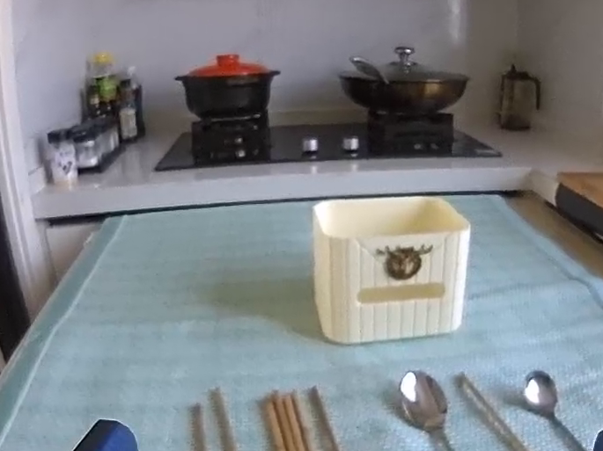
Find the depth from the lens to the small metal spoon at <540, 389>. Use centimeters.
~48.3 cm
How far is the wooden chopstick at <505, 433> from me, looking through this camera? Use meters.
~0.454 m
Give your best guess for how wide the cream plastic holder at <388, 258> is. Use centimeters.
~16.2 cm
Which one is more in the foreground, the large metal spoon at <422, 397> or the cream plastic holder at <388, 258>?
the large metal spoon
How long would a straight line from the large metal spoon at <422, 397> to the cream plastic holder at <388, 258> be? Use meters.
~0.149 m
